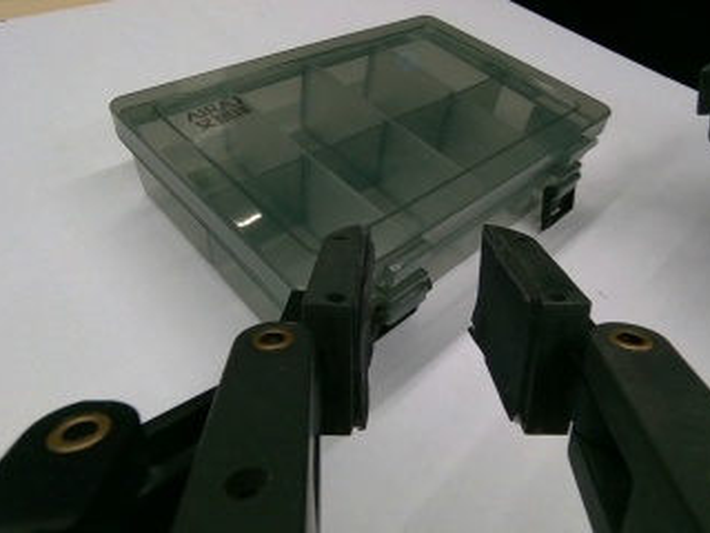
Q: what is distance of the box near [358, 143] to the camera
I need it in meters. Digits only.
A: 0.217
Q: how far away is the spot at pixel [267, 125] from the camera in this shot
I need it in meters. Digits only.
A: 0.211
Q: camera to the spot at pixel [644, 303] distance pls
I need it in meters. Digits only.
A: 0.222
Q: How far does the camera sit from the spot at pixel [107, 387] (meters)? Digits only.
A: 0.171
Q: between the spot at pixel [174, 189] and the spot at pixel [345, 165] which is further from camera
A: spot at pixel [345, 165]
